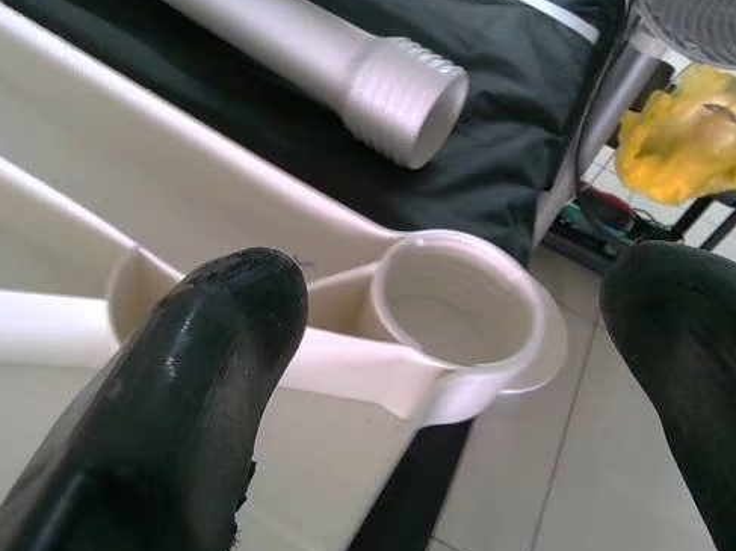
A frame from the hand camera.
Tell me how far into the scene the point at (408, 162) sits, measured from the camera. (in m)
around 0.312 m
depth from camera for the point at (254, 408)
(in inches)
around 3.4 in
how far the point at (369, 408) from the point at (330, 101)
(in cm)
around 17.7 cm
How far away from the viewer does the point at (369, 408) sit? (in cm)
around 20.9 cm
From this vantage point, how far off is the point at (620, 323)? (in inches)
around 3.7 in
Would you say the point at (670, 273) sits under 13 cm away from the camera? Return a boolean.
true
